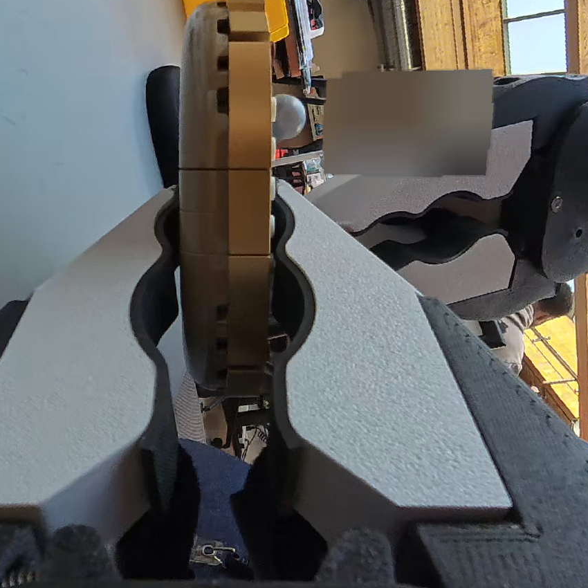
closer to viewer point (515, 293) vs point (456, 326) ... point (456, 326)
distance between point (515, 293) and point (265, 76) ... 166 millimetres
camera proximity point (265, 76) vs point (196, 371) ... point (265, 76)
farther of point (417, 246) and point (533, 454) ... point (417, 246)
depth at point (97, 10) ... 282 millimetres
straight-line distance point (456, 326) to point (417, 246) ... 120 millimetres
